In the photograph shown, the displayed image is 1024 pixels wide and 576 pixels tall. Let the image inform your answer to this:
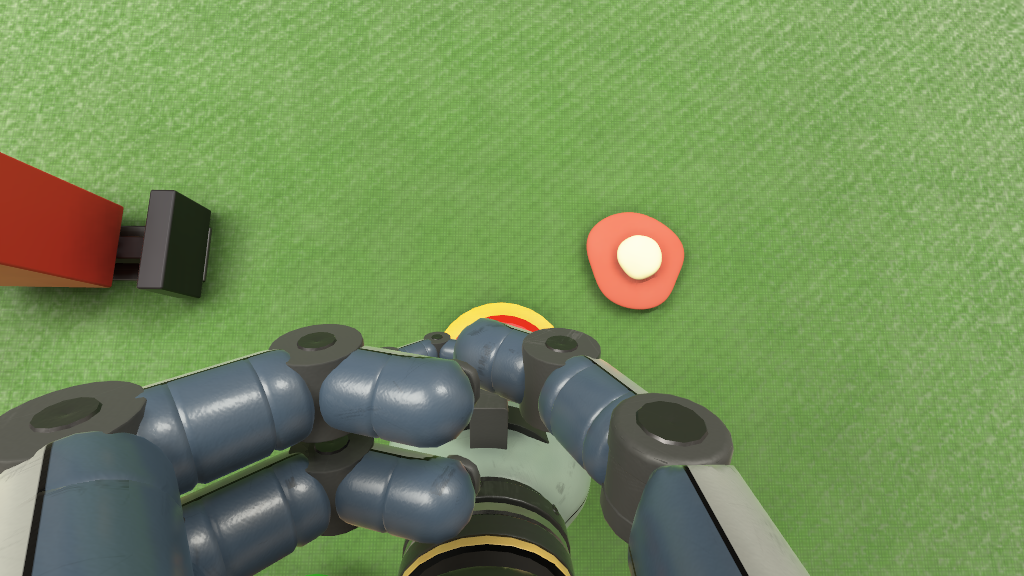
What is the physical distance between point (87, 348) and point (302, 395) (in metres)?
0.459

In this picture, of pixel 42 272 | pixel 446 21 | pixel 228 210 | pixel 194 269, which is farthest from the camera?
pixel 446 21

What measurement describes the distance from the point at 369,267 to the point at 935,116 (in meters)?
0.575

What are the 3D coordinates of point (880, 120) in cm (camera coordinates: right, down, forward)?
(36.7, -16.7, 47.0)

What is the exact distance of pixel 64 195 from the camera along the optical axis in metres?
0.343

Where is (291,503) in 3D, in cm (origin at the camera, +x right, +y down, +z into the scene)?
(-3.9, 3.8, 8.4)

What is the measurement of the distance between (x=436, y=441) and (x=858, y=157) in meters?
0.542

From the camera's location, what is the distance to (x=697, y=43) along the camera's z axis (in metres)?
0.476

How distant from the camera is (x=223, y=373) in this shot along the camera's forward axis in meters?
0.075

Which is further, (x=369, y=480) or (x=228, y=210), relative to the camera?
(x=228, y=210)

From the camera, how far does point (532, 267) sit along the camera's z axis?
42.9 centimetres

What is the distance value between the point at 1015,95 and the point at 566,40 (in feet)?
1.514

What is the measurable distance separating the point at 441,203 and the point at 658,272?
0.206 m

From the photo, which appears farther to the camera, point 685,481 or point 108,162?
point 108,162

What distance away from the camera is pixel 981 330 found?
43.7 cm

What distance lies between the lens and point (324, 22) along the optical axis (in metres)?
0.462

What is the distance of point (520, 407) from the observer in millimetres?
115

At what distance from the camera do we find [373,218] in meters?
0.430

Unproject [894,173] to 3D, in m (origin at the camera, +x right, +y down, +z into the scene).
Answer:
(0.373, -0.112, 0.460)

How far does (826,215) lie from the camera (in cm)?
45.0

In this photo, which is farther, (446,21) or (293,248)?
(446,21)

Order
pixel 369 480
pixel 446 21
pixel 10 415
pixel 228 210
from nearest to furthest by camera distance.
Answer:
pixel 10 415 < pixel 369 480 < pixel 228 210 < pixel 446 21

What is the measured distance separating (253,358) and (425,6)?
0.490 metres
